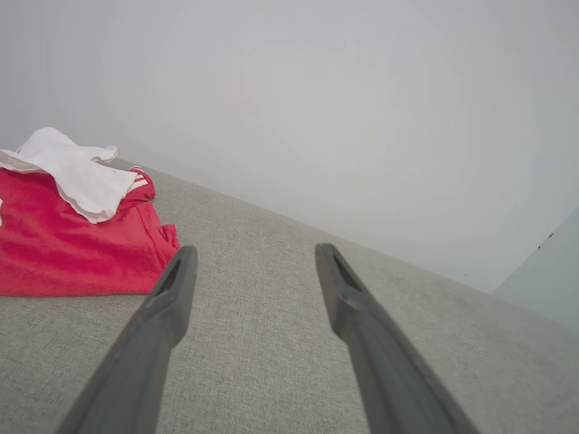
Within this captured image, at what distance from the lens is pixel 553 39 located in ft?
1.825

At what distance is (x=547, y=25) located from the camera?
1.778 ft

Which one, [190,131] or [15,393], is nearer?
[15,393]

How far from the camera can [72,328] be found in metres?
0.197

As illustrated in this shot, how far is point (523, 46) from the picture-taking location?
557 millimetres

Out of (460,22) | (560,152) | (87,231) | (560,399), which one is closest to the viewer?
(87,231)

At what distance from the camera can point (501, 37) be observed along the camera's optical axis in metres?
0.545

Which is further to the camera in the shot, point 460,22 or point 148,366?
point 460,22

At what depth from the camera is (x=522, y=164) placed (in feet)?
2.256

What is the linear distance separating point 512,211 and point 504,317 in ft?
1.364

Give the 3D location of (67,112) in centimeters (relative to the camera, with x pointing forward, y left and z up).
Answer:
(52.1, 43.5, 20.6)

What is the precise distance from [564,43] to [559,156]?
0.797ft

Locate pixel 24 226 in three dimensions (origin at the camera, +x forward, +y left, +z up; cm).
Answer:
(21.4, 21.6, -0.8)

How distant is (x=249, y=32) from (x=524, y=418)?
0.621 meters

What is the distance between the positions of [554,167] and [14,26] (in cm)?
113.8

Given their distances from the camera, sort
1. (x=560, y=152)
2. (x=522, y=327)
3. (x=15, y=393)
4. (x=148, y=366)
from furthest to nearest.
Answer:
(x=560, y=152), (x=522, y=327), (x=15, y=393), (x=148, y=366)

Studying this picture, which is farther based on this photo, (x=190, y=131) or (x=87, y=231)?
(x=190, y=131)

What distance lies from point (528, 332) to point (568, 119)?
1.615 ft

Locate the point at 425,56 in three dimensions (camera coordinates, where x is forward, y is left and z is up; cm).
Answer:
(54.7, -24.7, 29.3)

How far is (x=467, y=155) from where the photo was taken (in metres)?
0.661

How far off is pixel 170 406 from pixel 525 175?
82.6 cm

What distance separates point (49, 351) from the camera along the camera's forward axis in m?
0.180

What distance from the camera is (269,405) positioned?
8.41 inches
